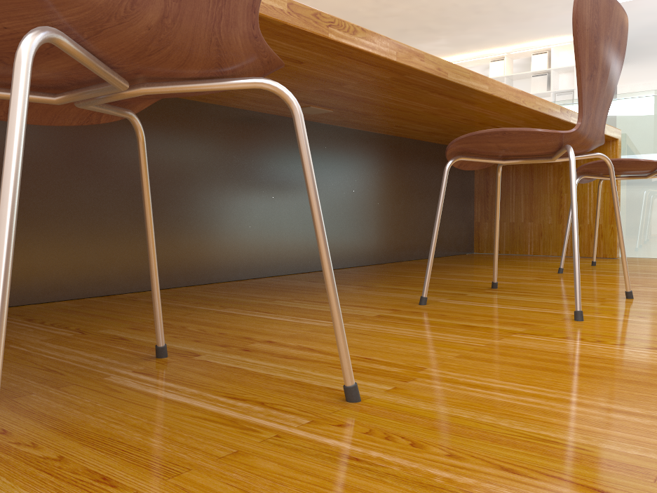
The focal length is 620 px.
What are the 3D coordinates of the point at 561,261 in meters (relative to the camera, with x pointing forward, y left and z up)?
(2.23, -0.84, -0.05)

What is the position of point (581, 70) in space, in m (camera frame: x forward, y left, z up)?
(1.29, -0.53, 0.37)

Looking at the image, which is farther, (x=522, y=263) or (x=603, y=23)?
(x=522, y=263)

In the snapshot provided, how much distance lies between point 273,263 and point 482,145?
3.14 feet

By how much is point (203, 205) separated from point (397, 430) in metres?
1.40

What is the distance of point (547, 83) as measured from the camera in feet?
30.7

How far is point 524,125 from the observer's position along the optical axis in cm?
241

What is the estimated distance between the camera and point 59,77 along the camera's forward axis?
2.06ft

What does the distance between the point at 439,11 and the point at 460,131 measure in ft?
19.8

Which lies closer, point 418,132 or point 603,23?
point 603,23

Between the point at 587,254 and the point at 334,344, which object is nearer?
the point at 334,344

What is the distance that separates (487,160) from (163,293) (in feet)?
3.05

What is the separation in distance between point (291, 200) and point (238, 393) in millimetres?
1503

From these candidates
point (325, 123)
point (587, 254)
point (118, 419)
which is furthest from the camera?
point (587, 254)

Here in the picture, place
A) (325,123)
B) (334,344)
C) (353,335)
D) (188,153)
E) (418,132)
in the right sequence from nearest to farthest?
(334,344) < (353,335) < (188,153) < (325,123) < (418,132)

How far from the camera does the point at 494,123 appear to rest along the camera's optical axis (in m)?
2.35

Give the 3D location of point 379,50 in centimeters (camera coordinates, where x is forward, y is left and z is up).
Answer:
(135, -11, 43)

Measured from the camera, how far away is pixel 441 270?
93.4 inches

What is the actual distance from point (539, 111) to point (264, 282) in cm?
109

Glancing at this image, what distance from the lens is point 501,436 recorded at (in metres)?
0.60

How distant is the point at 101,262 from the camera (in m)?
1.64

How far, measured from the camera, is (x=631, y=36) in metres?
8.88

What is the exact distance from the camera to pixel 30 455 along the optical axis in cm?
56
